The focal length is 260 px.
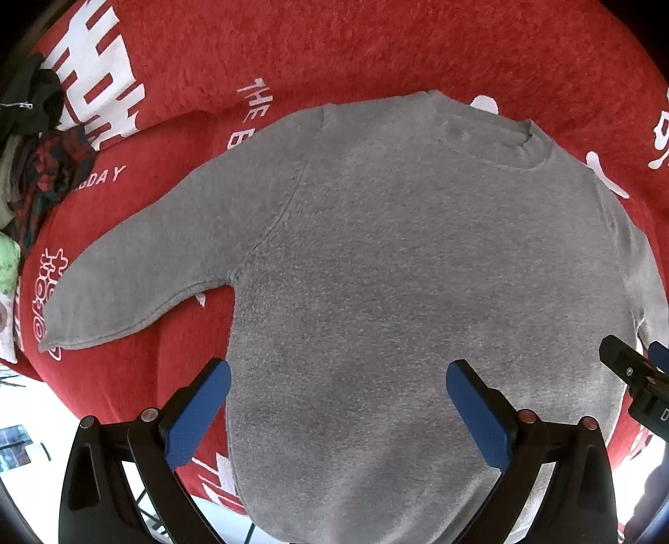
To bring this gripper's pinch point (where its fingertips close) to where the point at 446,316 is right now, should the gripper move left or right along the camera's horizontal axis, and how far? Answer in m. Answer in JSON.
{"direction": "right", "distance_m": 0.071}

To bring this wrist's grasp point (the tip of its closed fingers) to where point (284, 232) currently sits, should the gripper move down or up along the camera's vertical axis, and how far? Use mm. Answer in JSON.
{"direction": "up", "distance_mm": 70}

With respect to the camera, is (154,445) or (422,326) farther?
(422,326)

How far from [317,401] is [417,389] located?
0.199 feet

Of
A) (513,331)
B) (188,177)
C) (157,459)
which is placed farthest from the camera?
(188,177)

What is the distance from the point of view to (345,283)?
16.0 cm

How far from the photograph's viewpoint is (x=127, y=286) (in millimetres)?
188

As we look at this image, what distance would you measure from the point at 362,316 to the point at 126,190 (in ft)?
1.091

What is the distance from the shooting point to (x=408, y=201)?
6.55 inches

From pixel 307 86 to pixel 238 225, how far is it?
0.167m

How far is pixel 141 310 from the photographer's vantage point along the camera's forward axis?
183 millimetres

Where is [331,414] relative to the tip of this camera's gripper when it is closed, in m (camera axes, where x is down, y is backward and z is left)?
(0.043, -0.010, 0.002)

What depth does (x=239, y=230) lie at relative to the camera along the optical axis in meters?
0.179

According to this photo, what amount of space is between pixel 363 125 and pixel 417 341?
169 millimetres

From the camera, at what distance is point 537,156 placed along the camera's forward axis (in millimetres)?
167

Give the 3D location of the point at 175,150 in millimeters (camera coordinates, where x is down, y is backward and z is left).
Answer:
(-165, -244, 197)

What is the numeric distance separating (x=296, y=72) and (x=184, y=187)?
0.511 feet

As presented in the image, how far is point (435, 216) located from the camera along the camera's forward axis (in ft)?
0.533

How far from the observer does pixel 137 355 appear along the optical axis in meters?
0.208

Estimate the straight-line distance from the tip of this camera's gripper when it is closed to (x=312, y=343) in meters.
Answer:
0.029

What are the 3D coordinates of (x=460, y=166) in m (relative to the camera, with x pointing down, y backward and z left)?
(-0.092, -0.170, -0.097)

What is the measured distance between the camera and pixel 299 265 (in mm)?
167

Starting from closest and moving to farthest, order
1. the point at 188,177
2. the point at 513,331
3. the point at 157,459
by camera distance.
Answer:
the point at 157,459
the point at 513,331
the point at 188,177

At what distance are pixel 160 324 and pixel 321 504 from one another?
0.207 metres

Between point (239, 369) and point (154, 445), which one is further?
point (239, 369)

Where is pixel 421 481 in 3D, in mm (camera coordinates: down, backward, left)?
(124, -120, -54)

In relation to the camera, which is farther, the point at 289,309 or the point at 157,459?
the point at 289,309
